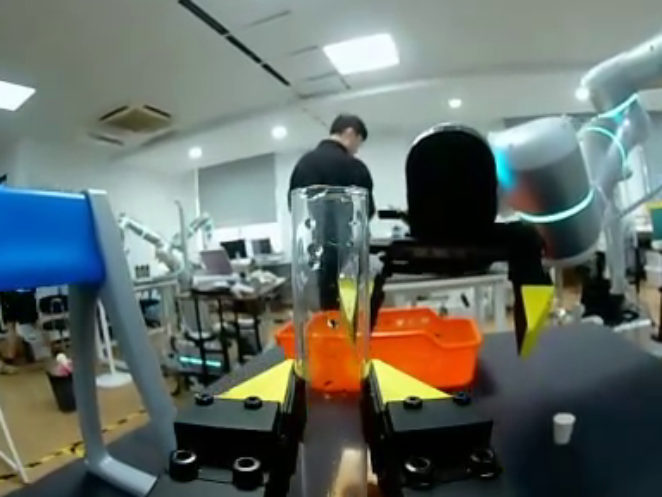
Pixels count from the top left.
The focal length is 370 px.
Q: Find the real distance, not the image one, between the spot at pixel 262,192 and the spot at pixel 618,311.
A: 5.15 metres
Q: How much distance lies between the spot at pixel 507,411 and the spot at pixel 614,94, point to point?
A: 0.58 metres
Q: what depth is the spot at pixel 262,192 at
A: 5.80 metres
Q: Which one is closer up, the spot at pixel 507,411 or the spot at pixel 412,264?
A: the spot at pixel 412,264
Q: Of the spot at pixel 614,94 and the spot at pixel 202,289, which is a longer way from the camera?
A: the spot at pixel 202,289
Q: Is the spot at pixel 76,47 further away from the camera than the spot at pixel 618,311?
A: yep
